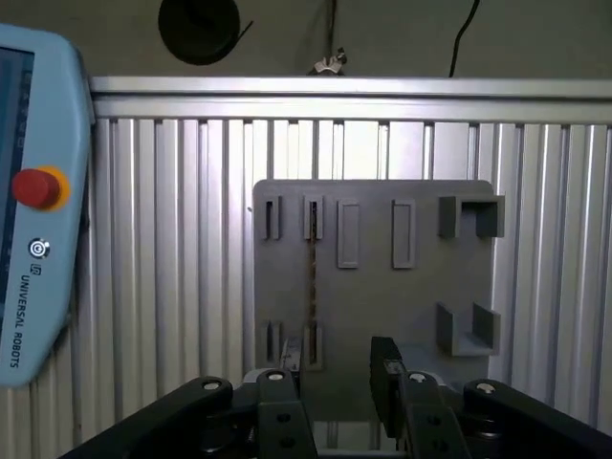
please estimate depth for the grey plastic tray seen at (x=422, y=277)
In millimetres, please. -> About 329 mm
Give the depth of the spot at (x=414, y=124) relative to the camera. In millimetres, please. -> About 327 mm
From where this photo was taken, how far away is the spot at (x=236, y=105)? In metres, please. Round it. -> About 0.33 m
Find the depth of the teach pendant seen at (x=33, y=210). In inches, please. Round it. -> About 12 in
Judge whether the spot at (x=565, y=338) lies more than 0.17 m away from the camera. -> Yep
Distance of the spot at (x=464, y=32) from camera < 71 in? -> Yep
